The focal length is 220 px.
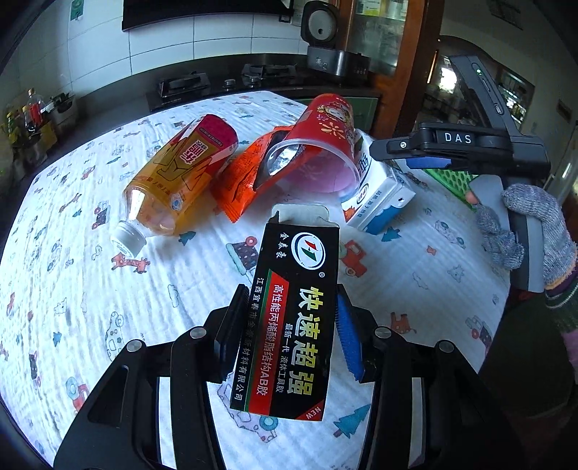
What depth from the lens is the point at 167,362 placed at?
0.205 ft

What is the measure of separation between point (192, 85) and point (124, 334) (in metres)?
0.909

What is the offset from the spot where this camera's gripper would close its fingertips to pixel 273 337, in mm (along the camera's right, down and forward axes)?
(-7, 11, -40)

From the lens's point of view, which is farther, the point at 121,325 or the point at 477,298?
the point at 477,298

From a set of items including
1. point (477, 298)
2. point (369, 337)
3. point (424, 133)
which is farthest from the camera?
point (477, 298)

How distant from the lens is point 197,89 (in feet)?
2.266

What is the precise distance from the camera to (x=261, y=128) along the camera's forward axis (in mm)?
381

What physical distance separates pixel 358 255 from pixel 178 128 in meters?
0.414

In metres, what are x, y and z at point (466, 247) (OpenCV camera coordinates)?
(0.227, 0.019, 0.223)

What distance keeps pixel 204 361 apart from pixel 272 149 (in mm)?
170

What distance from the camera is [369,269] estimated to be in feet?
0.632

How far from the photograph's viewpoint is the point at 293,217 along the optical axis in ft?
0.475

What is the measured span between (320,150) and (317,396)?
0.591 feet

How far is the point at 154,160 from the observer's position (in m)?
0.172

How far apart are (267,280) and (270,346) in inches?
1.34

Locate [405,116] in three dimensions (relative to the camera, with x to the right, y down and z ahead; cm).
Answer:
(66.6, -67.7, 103.9)

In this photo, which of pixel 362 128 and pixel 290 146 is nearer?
pixel 290 146

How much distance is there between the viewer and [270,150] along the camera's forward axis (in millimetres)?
187

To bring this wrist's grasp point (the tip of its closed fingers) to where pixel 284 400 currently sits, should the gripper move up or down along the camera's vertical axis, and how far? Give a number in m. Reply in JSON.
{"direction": "down", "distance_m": 0.034}

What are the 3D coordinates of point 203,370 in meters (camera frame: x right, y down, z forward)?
(-0.029, 0.046, 0.060)

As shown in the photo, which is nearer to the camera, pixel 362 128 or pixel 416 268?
pixel 416 268

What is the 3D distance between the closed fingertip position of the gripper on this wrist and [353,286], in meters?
0.073

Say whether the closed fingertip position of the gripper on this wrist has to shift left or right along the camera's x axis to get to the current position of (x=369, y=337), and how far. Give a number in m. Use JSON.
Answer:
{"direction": "right", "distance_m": 0.029}

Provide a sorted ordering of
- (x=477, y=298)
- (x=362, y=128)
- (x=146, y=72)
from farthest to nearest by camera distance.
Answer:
(x=362, y=128) > (x=146, y=72) > (x=477, y=298)

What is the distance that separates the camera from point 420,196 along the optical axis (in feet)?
0.926

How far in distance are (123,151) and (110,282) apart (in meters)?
0.302

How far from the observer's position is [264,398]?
0.072m
